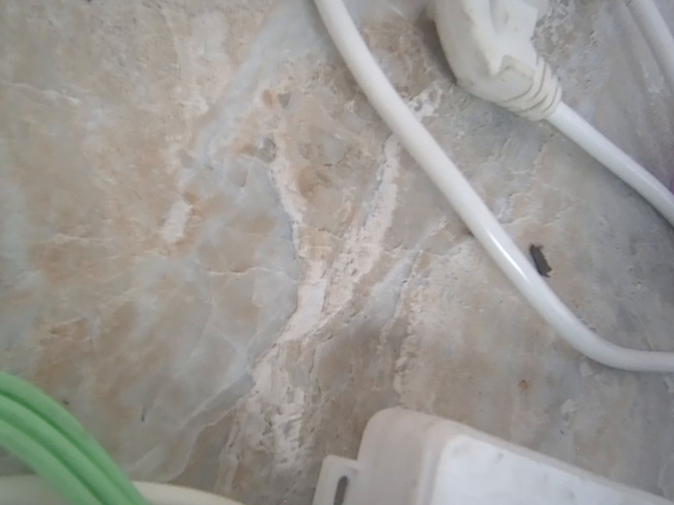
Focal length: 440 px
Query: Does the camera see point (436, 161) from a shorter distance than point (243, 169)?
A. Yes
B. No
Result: B
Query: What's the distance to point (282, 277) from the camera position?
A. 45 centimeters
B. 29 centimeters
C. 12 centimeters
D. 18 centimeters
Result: C
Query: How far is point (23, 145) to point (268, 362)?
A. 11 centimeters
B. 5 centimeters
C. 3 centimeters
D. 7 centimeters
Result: D
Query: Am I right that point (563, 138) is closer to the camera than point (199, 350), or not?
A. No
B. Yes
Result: A
